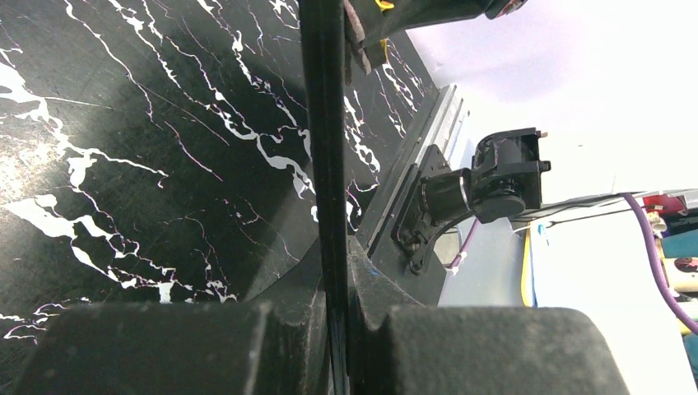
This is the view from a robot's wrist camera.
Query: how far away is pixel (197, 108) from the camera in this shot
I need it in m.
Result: 0.257 m
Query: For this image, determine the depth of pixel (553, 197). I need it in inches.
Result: 14.3 in
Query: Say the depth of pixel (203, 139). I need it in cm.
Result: 25.5 cm
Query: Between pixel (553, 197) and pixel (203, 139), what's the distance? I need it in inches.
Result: 13.2 in
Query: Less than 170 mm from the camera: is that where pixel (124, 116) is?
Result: no
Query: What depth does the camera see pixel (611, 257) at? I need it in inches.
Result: 96.3 in
